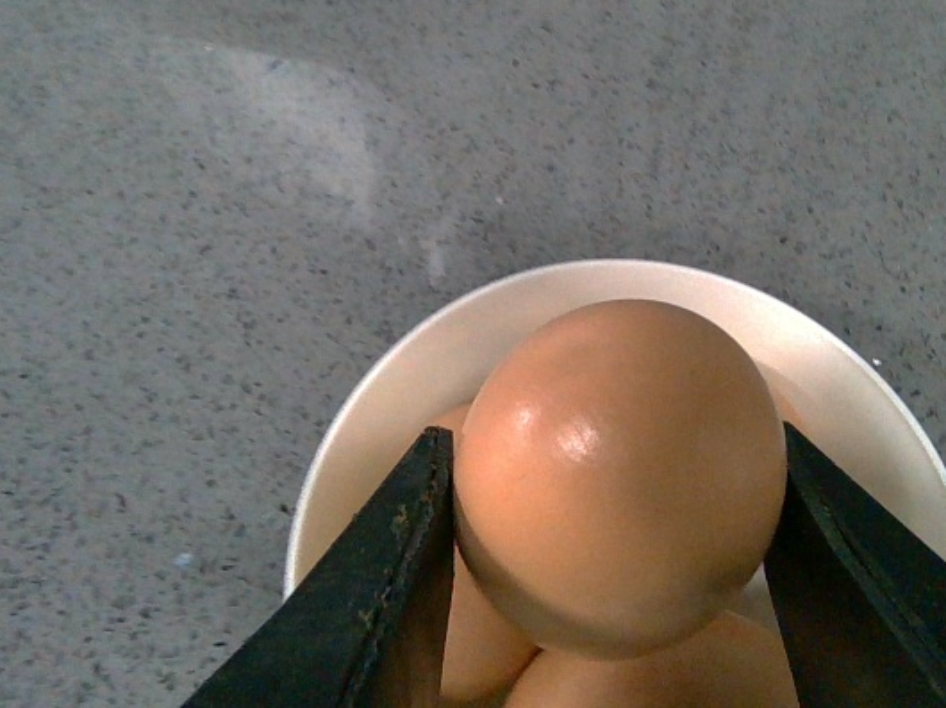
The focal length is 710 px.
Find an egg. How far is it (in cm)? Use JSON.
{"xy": [620, 462], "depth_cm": 8.0}
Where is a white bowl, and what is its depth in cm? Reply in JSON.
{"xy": [854, 414], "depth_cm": 13.6}
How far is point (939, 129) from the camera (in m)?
0.236
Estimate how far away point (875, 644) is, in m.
0.066
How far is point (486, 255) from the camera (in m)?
0.219
